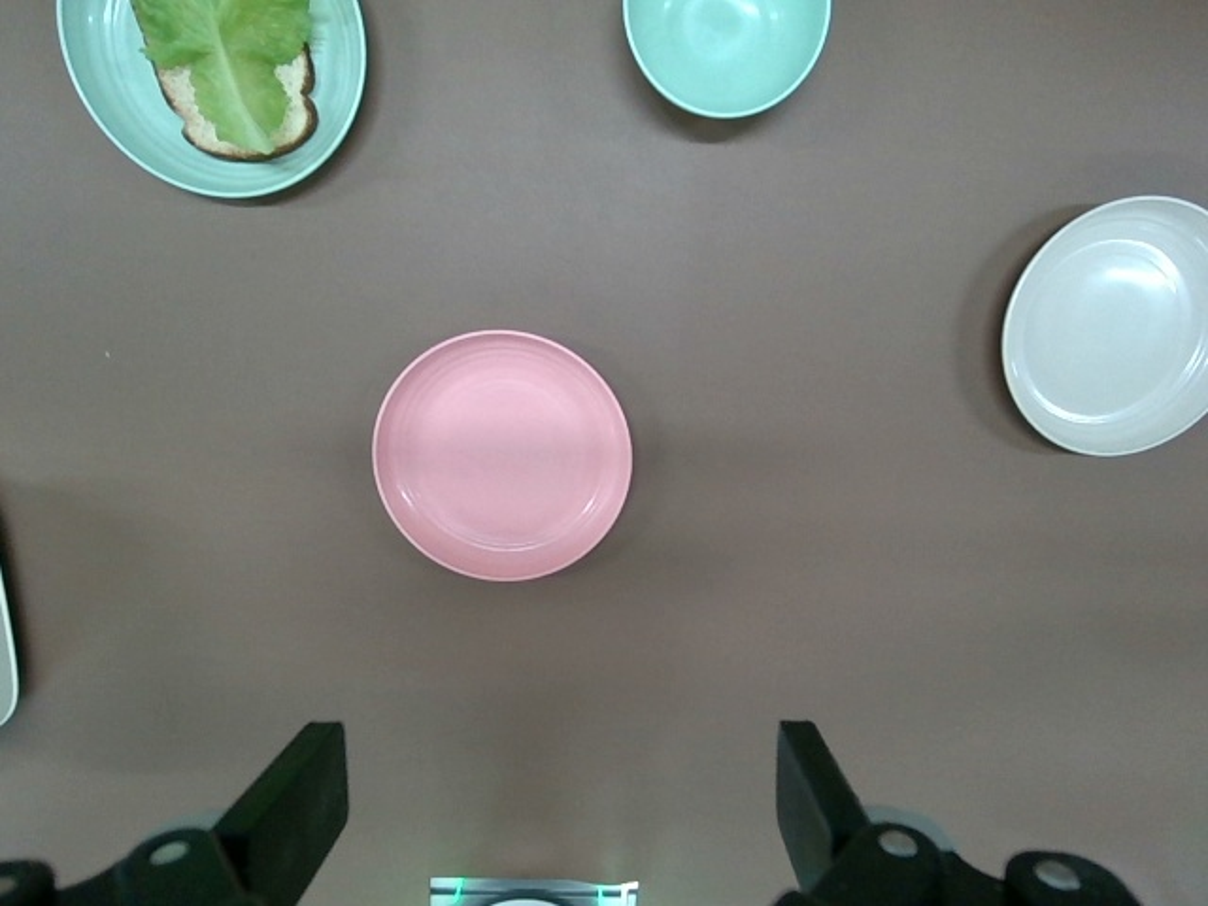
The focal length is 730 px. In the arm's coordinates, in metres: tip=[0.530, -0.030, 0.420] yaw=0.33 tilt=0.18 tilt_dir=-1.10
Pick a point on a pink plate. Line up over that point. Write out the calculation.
Pink plate: pixel (501, 435)
Where the gripper would land: (581, 398)
Offset right in the image ≈ -0.064 m
Offset up in the image ≈ -0.029 m
Image right, in the arm's axes = (cos(yaw), sin(yaw)) = (cos(0.33), sin(0.33)) = (0.946, 0.324)
Image up, in the arm's axes = (-sin(yaw), cos(yaw)) = (-0.324, 0.946)
Move = offset right * image right + offset up * image up = -0.064 * (0.946, 0.324) + (-0.029) * (-0.324, 0.946) = (-0.051, -0.048) m
New position = tip + move = (0.530, -0.030) + (-0.051, -0.048) = (0.479, -0.078) m
Distance to move = sqrt((-0.051)^2 + (-0.048)^2) = 0.070 m
Lined up already (within 0.02 m)? 0.070 >= 0.02, so no
